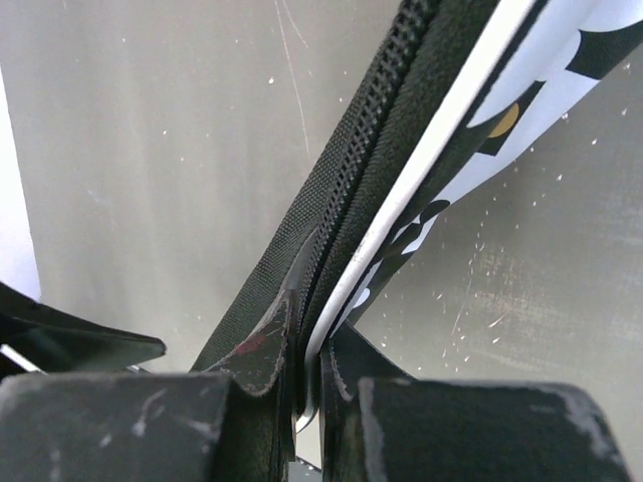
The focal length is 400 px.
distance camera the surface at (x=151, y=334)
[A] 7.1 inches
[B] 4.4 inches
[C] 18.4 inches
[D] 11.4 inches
C
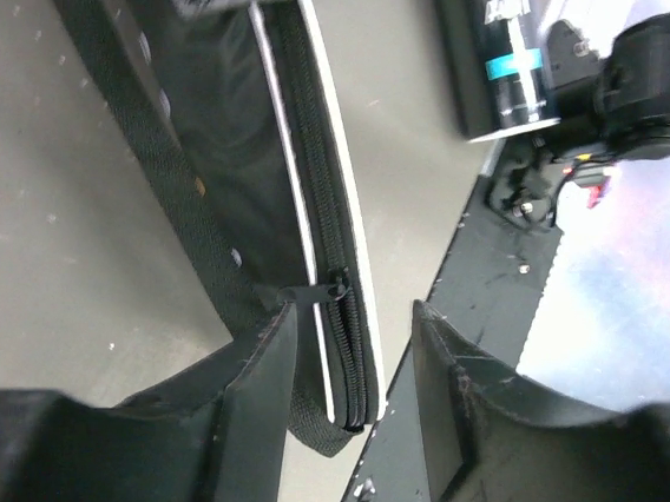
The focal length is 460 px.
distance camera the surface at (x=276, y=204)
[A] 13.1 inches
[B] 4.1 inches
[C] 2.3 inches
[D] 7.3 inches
D
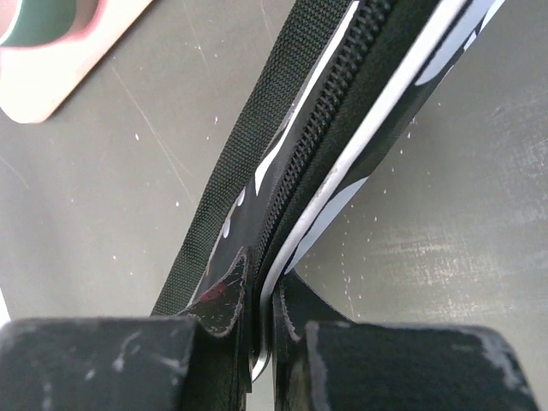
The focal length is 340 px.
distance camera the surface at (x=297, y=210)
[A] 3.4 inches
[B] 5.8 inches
A
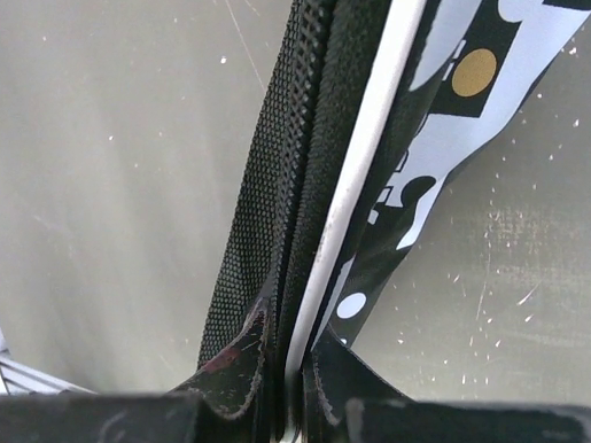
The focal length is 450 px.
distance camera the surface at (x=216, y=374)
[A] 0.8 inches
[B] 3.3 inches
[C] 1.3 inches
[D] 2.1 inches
B
